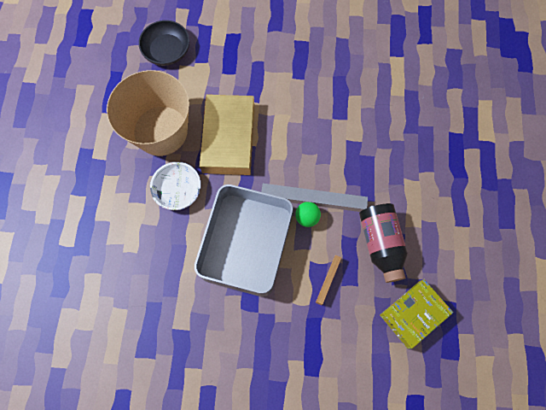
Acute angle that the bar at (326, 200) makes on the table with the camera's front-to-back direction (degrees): 81
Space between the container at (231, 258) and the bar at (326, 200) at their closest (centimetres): 0.5
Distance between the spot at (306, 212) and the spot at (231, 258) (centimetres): 13.9
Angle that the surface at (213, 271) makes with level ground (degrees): 0
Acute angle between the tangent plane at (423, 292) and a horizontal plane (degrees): 0
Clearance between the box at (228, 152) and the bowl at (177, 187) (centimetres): 0.8
